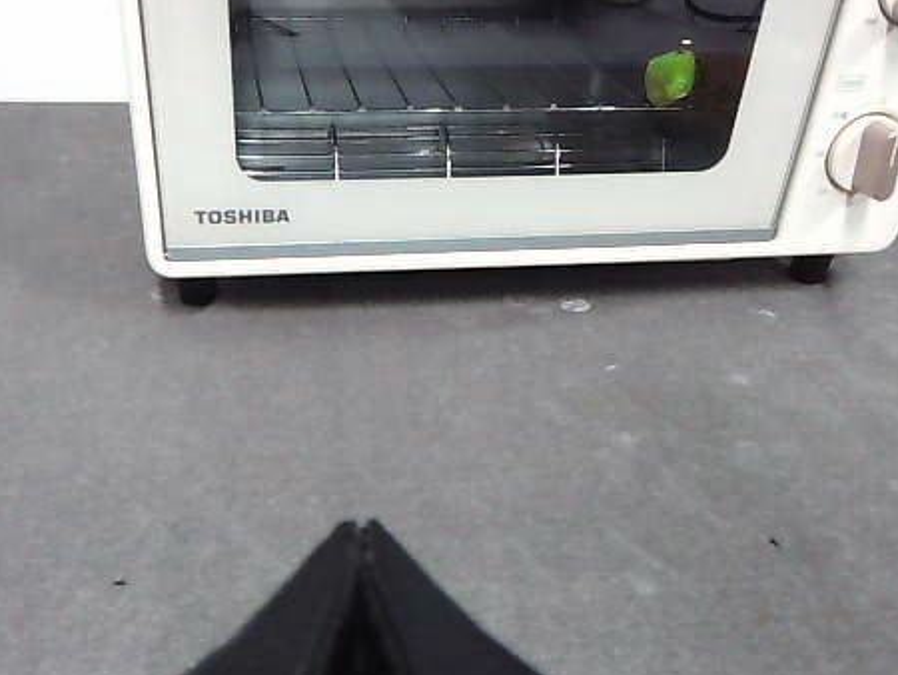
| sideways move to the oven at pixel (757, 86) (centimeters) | right by 17.4 |
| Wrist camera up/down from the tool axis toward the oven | up |
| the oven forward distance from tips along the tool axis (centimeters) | 31.3 |
